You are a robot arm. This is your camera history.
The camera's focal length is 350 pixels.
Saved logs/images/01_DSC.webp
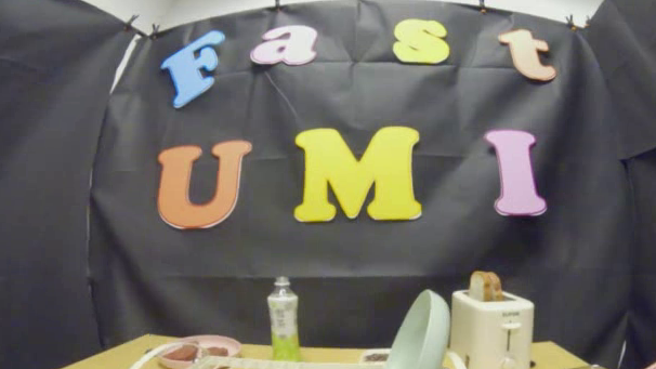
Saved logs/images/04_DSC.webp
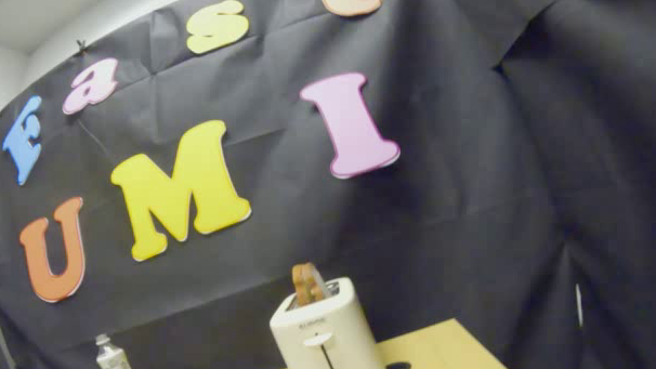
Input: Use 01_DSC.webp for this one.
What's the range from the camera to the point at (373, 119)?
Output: 96.8 cm
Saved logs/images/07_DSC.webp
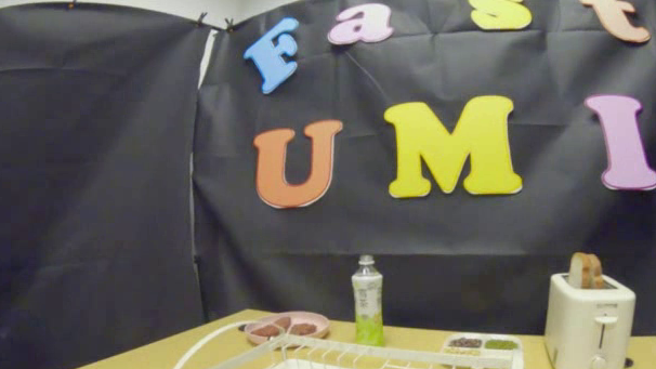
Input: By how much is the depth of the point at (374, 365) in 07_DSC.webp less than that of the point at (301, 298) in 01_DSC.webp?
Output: 33.1 cm
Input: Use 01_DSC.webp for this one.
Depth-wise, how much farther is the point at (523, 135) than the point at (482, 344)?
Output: 43.0 cm
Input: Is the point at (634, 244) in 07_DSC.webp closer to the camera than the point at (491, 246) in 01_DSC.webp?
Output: yes
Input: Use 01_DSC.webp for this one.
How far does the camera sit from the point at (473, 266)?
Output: 83.3 cm
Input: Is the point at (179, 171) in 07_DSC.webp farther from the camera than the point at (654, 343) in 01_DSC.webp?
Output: yes
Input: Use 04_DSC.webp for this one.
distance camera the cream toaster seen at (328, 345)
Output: 38.3 cm
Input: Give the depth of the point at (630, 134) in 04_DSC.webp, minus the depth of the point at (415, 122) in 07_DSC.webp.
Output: -47.9 cm
